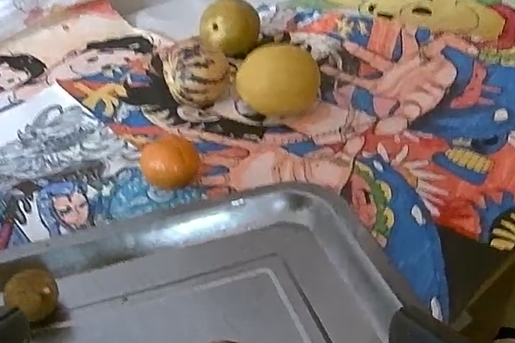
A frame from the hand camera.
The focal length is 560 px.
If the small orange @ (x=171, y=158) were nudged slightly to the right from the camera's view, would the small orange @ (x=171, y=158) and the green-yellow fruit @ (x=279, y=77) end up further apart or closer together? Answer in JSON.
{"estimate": "closer together"}

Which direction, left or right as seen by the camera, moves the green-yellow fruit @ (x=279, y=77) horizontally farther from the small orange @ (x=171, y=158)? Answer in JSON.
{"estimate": "right"}

